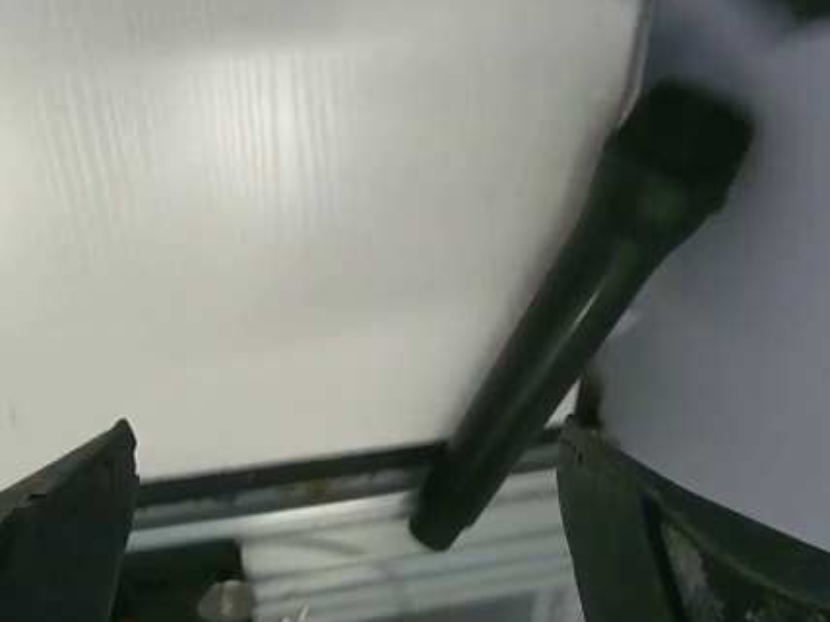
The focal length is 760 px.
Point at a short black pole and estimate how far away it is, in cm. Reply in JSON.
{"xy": [668, 167], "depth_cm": 26.8}
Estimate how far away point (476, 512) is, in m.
0.366
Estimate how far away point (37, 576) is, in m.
0.103
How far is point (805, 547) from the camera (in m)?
0.086
